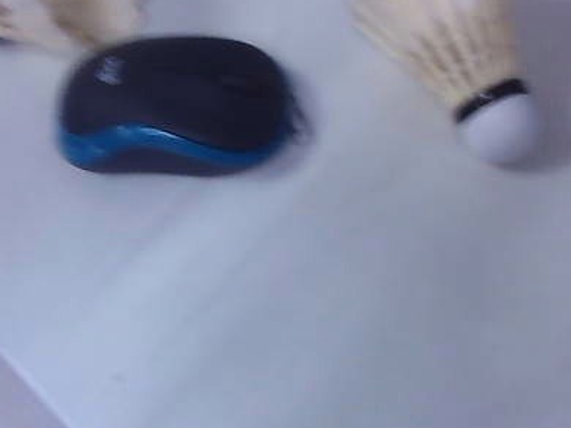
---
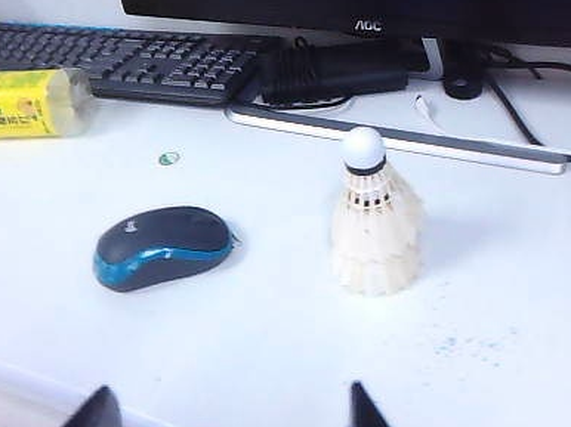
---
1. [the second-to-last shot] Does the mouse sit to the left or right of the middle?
Left
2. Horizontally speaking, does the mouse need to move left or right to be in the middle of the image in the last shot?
Right
